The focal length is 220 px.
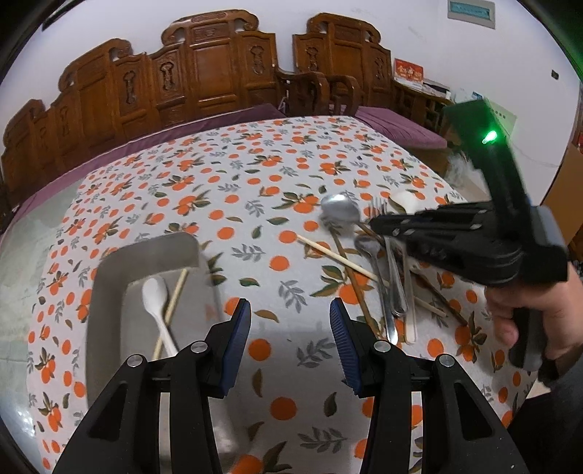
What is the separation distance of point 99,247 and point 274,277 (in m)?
0.281

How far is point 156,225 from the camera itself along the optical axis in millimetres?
282

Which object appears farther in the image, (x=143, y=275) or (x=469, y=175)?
(x=469, y=175)

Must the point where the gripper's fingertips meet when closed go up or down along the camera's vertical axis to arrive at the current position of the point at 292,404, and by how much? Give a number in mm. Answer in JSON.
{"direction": "down", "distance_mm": 93}

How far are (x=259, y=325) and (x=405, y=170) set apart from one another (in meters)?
0.407

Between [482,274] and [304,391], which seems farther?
[304,391]

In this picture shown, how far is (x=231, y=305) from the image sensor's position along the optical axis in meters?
0.210

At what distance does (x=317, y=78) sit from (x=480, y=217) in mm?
712

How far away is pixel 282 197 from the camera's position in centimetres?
32.1

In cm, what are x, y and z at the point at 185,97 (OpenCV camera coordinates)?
(-55.1, -78.3, 87.6)

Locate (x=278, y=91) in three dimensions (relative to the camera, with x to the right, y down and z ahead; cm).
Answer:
(-6.8, -84.9, 99.8)

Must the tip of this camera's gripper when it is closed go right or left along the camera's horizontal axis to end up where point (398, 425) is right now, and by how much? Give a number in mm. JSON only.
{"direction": "right", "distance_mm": 28}

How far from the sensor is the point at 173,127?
89.7 cm

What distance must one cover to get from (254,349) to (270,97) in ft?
4.077

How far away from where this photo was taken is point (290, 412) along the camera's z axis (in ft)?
0.480

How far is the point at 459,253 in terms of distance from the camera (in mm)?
104

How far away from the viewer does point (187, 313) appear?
0.199 m

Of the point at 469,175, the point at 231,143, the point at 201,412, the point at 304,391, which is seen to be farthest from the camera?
the point at 469,175

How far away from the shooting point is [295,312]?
0.207 meters

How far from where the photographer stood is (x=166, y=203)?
0.315 m

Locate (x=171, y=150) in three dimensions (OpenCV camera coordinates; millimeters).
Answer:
(-292, -240, 455)

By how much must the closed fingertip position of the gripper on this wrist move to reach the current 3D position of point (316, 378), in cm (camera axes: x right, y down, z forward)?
(2.2, 7.5, 3.6)

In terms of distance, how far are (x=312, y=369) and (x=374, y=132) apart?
1.988 ft

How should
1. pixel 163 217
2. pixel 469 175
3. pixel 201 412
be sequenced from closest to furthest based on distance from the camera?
pixel 201 412 < pixel 163 217 < pixel 469 175

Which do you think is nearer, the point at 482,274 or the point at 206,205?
the point at 482,274

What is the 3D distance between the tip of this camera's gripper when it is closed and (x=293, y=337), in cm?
7.6

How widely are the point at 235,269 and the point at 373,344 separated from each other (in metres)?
0.187
